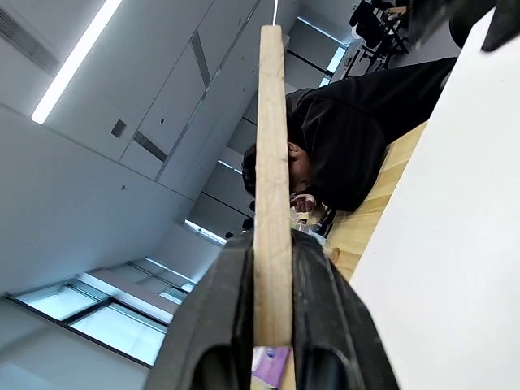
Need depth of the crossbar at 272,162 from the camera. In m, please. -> The distance from the camera to the crossbar at 272,162 is 0.091 m.
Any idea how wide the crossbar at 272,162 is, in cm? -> Side to side, the width of the crossbar at 272,162 is about 1.2 cm.
